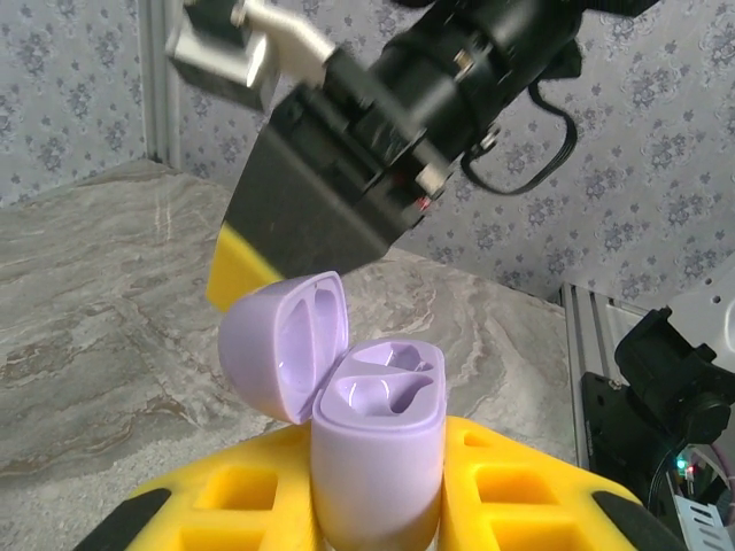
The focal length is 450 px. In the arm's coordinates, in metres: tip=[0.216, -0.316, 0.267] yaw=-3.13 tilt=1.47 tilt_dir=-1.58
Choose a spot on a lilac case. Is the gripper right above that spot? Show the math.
Lilac case: pixel (373, 398)
Spot straight below the gripper: (379, 445)
Error right in the image ≈ -0.005 m
Error up in the image ≈ -0.008 m (measured parallel to the ground, though from here the point appears above the landing spot)
Image right, in the arm's axes = (cos(yaw), sin(yaw)) = (cos(-3.13), sin(-3.13)) = (-1.000, -0.012)
Image up, in the arm's axes = (-sin(yaw), cos(yaw)) = (0.012, -1.000)
Move = error right · image right + error up · image up = -0.005 · (-1.000, -0.012) + (-0.008) · (0.012, -1.000) = (0.005, 0.008) m
New position = tip + move = (0.216, -0.316) + (0.005, 0.008) = (0.221, -0.308) m
Length of the move = √(0.005² + 0.008²) = 0.009 m
Lined up (within 0.02 m)? 0.009 < 0.02, so yes
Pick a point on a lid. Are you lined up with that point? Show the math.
Lid: pixel (284, 335)
Spot straight below the gripper: (379, 445)
Error right in the image ≈ -0.021 m
Error up in the image ≈ -0.005 m (measured parallel to the ground, though from here the point appears above the landing spot)
Image right, in the arm's axes = (cos(yaw), sin(yaw)) = (cos(-3.13), sin(-3.13)) = (-1.000, -0.012)
Image up, in the arm's axes = (-sin(yaw), cos(yaw)) = (0.012, -1.000)
Move = error right · image right + error up · image up = -0.021 · (-1.000, -0.012) + (-0.005) · (0.012, -1.000) = (0.021, 0.005) m
New position = tip + move = (0.216, -0.316) + (0.021, 0.005) = (0.237, -0.311) m
Length of the move = √(0.021² + 0.005²) = 0.022 m
Lined up (within 0.02 m)? 0.022 ≥ 0.02, so no
